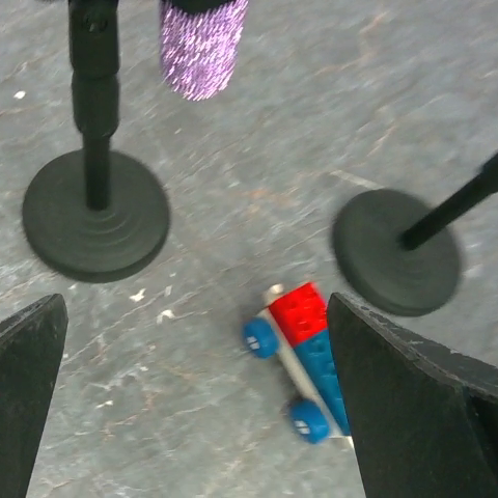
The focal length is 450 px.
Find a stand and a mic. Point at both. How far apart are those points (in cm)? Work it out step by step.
Stand: at (97, 217), depth: about 32.2 cm
Mic: at (200, 23), depth: about 17.9 cm
Difference in the image plane: about 10.1 cm
Depth difference = 32.2 - 17.9 = 14.3 cm
Total distance = sqrt(difference in the image plane^2 + depth difference^2) = sqrt(10.1^2 + 14.3^2) = 17.5 cm
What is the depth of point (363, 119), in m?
0.442
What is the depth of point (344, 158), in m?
0.416
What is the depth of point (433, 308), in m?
0.354
